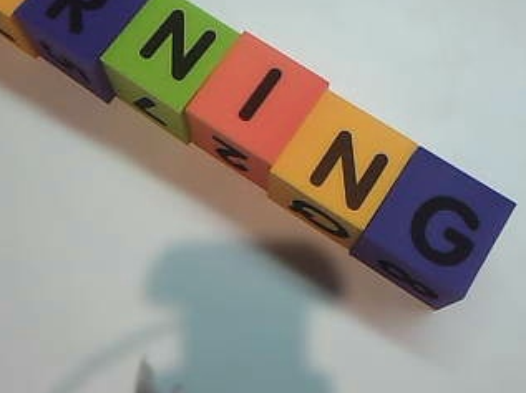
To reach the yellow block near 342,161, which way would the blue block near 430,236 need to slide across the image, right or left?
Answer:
Left.
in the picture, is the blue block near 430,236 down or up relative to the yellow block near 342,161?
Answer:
Down.
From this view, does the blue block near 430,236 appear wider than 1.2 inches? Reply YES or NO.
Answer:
YES.
